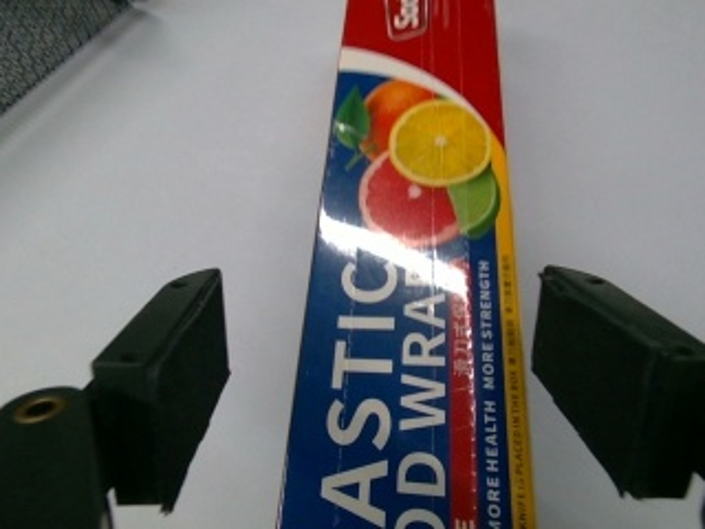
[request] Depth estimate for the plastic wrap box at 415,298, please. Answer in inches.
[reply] About 4.6 inches.
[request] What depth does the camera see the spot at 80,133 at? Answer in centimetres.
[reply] Its depth is about 23.2 centimetres.
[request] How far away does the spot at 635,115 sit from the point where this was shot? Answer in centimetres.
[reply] I'd say 20.4 centimetres.
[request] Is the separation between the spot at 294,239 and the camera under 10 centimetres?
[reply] No
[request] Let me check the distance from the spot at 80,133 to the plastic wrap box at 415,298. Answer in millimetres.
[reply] roughly 202 millimetres
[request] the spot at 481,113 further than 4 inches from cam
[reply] Yes
